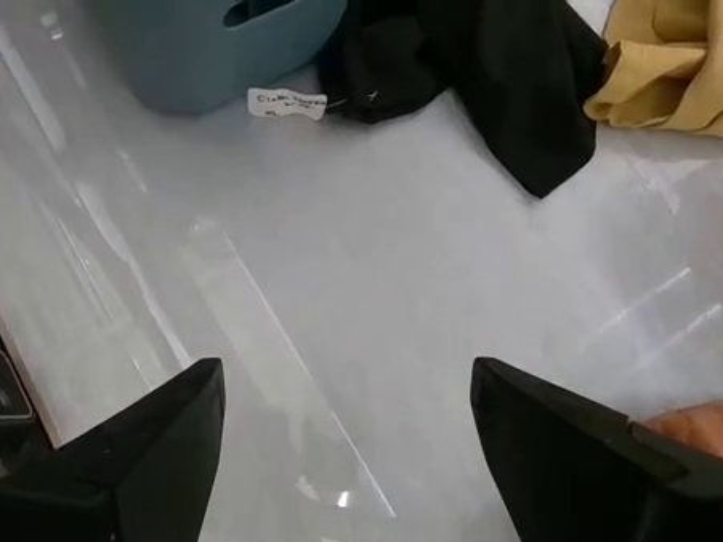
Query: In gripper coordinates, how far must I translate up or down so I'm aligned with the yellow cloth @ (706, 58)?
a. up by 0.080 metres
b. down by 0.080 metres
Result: a
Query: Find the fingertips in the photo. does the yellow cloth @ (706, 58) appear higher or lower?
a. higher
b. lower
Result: a
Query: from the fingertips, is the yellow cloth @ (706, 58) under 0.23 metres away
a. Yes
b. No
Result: b
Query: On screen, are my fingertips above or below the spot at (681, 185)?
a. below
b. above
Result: a
